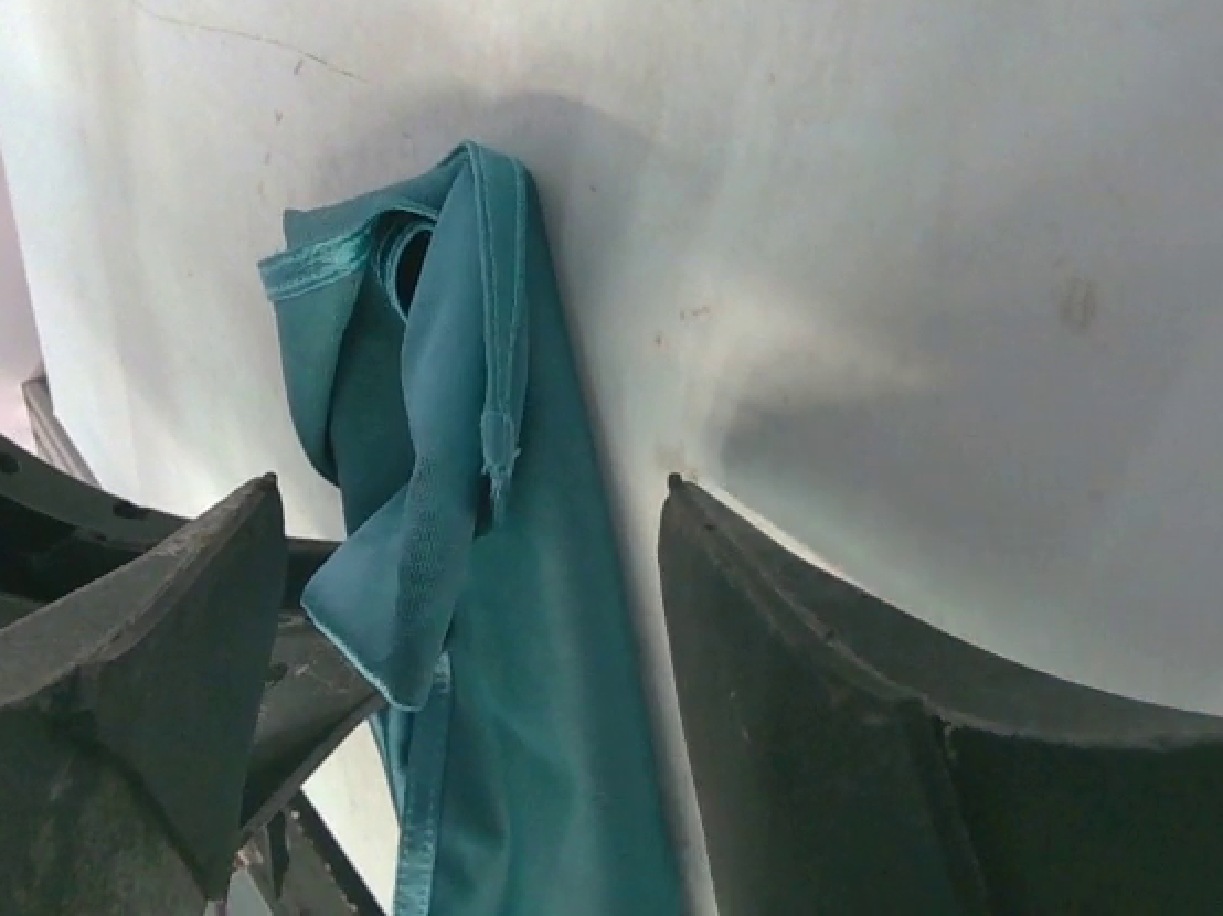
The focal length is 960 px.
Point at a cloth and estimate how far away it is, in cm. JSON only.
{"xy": [533, 778], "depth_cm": 20.1}
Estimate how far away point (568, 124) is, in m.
0.16
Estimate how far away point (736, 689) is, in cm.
10.5
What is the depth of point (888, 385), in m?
0.12
